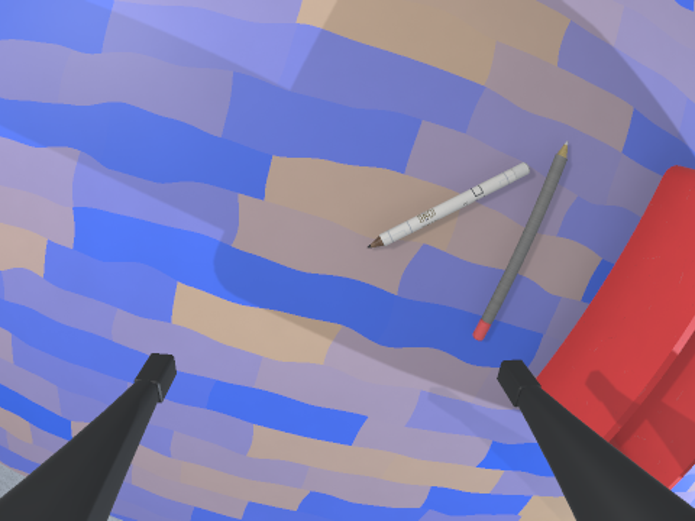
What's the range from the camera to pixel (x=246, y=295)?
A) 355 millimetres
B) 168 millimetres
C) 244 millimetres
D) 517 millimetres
C
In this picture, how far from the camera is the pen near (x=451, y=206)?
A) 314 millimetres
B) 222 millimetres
B
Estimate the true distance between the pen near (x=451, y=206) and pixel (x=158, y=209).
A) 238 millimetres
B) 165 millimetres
B
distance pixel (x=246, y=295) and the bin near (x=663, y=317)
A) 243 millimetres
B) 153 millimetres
A
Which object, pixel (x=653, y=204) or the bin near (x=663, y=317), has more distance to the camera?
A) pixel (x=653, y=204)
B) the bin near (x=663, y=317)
A
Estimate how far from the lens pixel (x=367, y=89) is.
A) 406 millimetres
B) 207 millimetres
B
